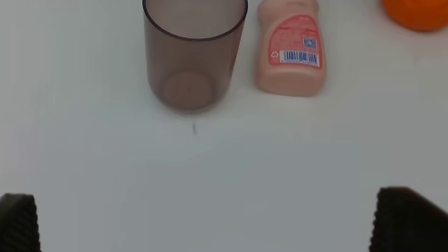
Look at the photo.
how far is the pink bottle at pixel (x=291, y=69) away from the gripper tips
A rough figure will do. -> 30 centimeters.
How far away from the viewer does the mauve cup at pixel (x=194, y=4) sit? A rough figure will do. -> 38 centimeters.
